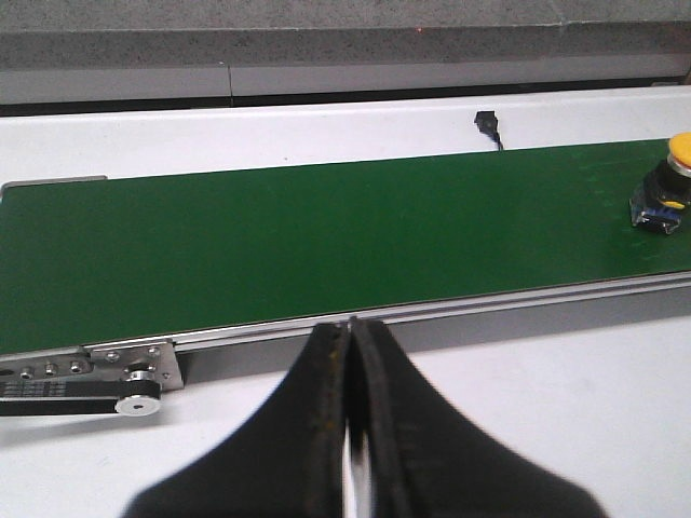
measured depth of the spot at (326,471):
6.4 cm
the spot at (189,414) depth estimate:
37.6 cm
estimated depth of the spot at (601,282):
38.7 cm
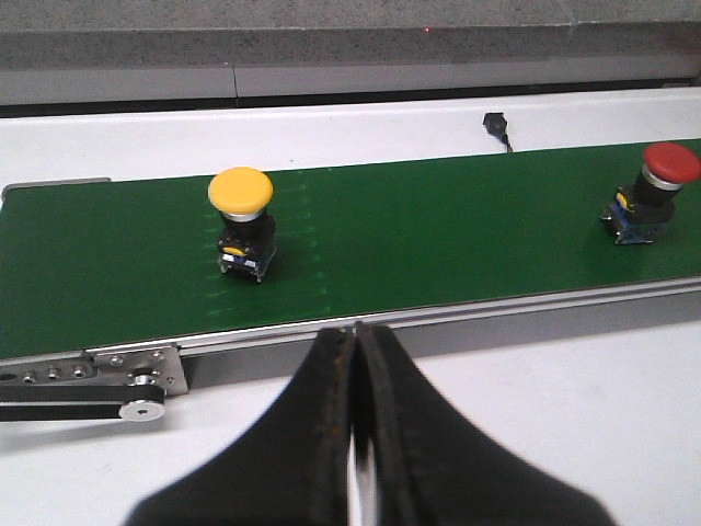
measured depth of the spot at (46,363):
32.0 cm
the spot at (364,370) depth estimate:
10.3 cm
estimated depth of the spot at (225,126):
58.3 cm
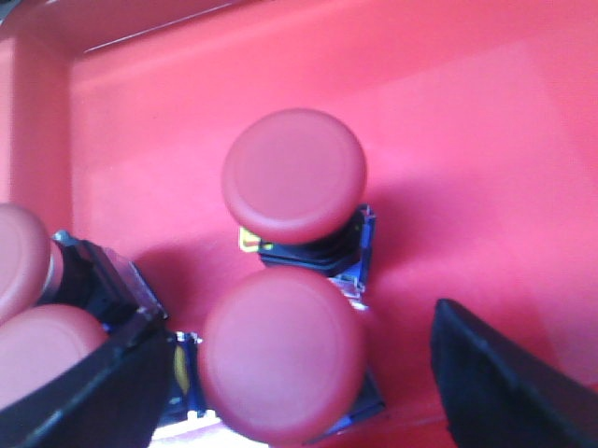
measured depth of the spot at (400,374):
16.7 cm
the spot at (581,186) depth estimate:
18.0 cm
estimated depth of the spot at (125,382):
8.9 cm
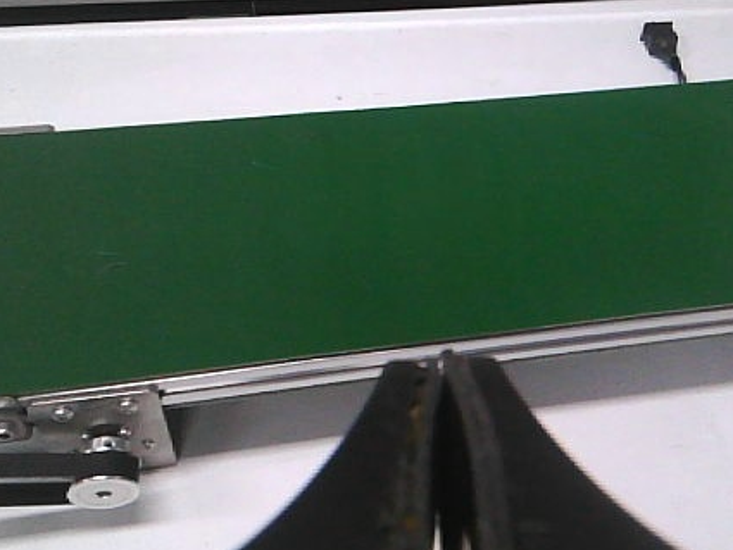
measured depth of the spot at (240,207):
40.7 cm
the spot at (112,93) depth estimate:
55.3 cm
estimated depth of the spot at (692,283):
37.7 cm
